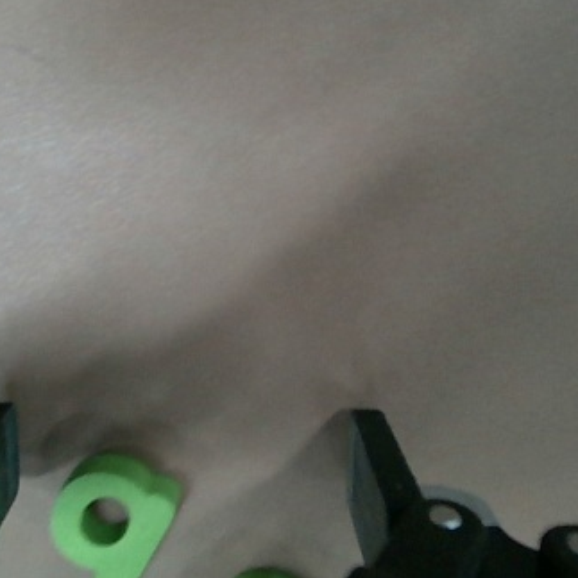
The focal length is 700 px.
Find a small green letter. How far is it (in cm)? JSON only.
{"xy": [115, 550], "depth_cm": 15.1}
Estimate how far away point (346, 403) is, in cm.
15.0
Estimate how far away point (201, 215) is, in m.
0.144
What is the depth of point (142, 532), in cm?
15.0
